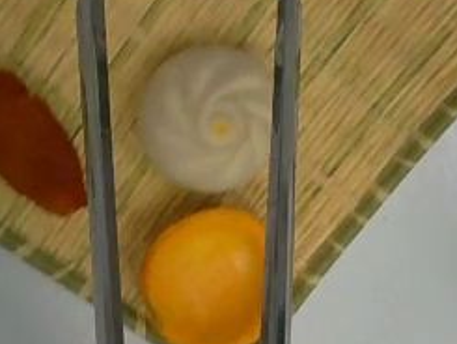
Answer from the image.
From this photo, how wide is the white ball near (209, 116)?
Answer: 5.2 cm
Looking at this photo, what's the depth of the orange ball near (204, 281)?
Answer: 30.8 cm
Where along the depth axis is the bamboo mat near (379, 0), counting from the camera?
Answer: 30.5 cm
